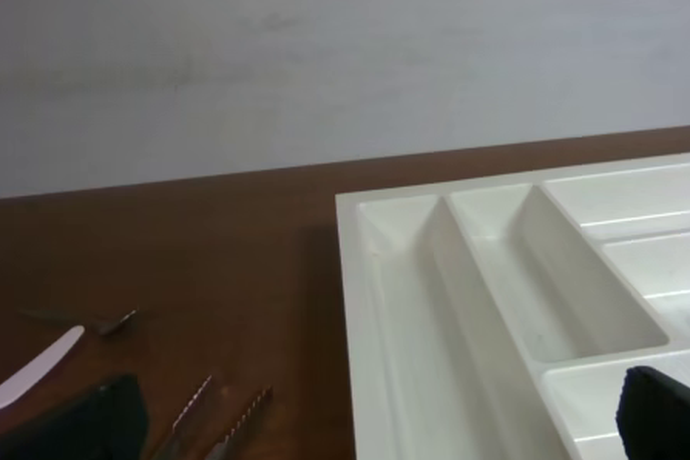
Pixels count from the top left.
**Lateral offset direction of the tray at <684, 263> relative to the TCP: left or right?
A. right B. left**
A

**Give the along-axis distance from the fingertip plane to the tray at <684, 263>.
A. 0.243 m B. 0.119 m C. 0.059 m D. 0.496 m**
A

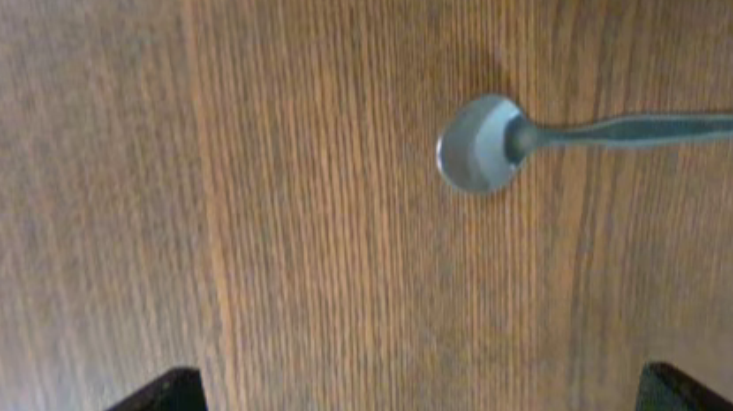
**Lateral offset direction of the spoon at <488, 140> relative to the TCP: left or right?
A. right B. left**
A

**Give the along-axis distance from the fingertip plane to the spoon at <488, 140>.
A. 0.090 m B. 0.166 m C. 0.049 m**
A

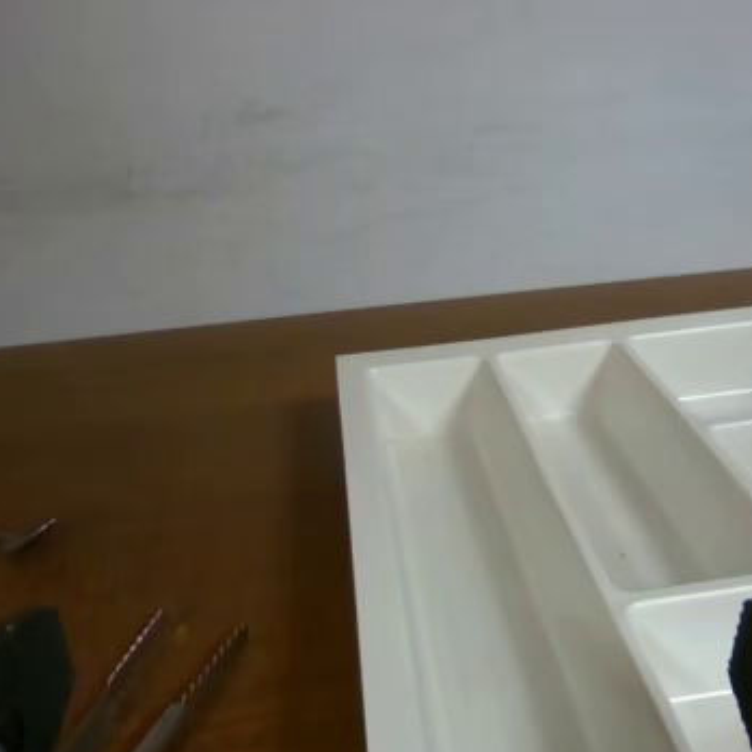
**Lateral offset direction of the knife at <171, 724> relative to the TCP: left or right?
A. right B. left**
B

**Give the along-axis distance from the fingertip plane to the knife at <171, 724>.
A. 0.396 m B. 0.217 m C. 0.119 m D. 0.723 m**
C

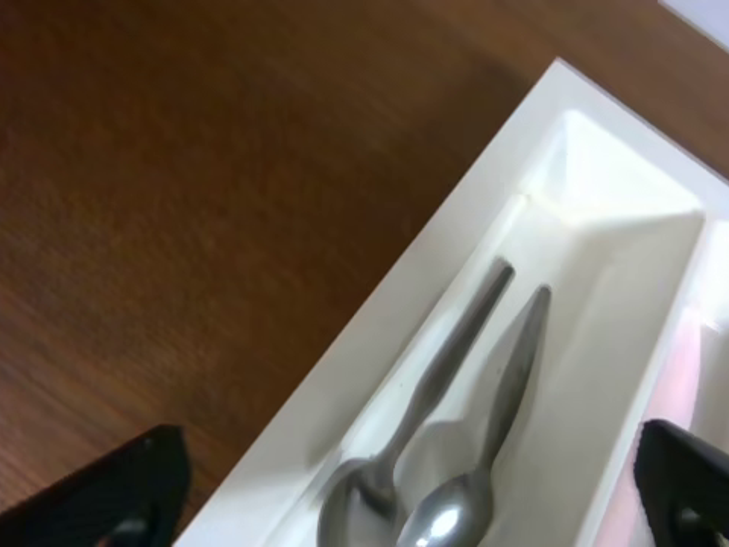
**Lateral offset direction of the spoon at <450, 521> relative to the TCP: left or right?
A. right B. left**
A

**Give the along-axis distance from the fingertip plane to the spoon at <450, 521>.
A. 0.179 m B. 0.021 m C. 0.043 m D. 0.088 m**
C

